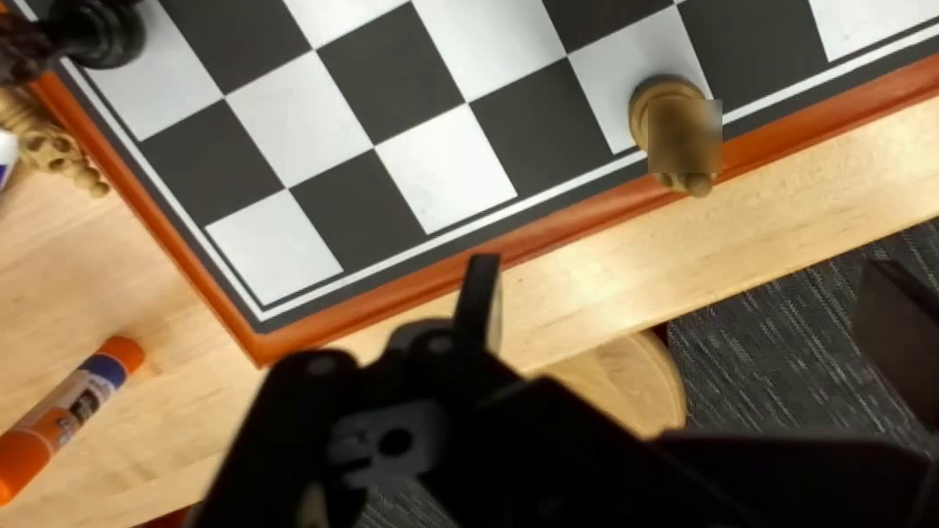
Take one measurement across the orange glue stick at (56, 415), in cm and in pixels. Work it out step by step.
Real size ≈ 1.8 cm
Edges: (42, 401), (74, 433)
Apparent size = sqrt((74 - 42)^2 + (433 - 401)^2) = 45 px
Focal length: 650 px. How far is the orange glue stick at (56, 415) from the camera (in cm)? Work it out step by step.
Distance = focal length * real size / apparent size = 650 * 1.8 / 45 = 26.0 cm
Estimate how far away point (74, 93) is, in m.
0.237
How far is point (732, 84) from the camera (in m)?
0.227
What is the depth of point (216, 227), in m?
0.256
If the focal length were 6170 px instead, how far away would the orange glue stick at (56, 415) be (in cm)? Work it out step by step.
Distance = focal length * real size / apparent size = 6170 * 1.8 / 45 = 246.8 cm
